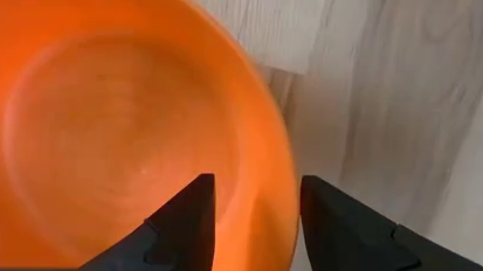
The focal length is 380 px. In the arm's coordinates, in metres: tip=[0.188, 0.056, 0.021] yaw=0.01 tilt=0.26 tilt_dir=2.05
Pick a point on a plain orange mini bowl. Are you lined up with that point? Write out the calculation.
Plain orange mini bowl: at (59, 91)
Going straight down, the gripper lands at: (265, 186)
Gap right in the picture ≈ -0.072 m
Gap up in the picture ≈ 0.030 m
Picture right, in the arm's axes = (cos(yaw), sin(yaw)) = (cos(0.01), sin(0.01)) = (1.000, 0.010)
Picture up, in the arm's axes = (-sin(yaw), cos(yaw)) = (-0.010, 1.000)
Move = gap right × picture right + gap up × picture up = -0.072 × (1.000, 0.010) + 0.030 × (-0.010, 1.000) = (-0.072, 0.029) m
Target = tip + move = (0.188, 0.056) + (-0.072, 0.029) = (0.116, 0.085) m
Length of the move = √((-0.072)² + 0.029²) = 0.078 m
Lined up (within 0.02 m)? 0.078 ≥ 0.02, so no
